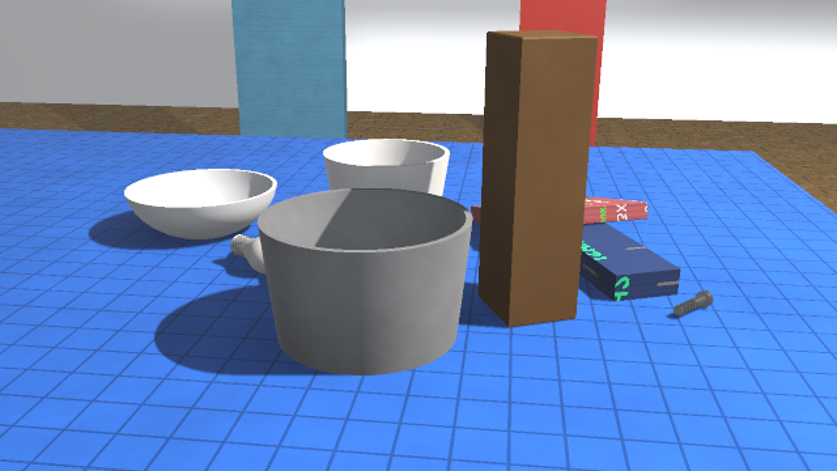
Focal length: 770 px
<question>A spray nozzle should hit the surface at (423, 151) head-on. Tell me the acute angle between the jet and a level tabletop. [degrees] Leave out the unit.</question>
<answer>10</answer>
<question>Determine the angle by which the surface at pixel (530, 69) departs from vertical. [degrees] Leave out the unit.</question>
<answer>0</answer>
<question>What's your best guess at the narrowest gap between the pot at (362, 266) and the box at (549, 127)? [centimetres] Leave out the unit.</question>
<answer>2</answer>
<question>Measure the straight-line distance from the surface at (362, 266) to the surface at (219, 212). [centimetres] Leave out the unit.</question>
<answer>21</answer>
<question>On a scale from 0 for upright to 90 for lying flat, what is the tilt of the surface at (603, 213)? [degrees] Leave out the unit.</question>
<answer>13</answer>
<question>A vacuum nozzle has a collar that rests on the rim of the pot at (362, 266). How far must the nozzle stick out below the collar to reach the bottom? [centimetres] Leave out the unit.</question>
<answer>6</answer>
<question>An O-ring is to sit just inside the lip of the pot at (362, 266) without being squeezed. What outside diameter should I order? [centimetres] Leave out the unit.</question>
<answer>10</answer>
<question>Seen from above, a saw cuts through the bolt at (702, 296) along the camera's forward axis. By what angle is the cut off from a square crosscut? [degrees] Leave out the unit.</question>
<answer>39</answer>
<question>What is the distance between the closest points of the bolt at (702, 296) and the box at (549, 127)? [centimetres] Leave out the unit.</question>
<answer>6</answer>
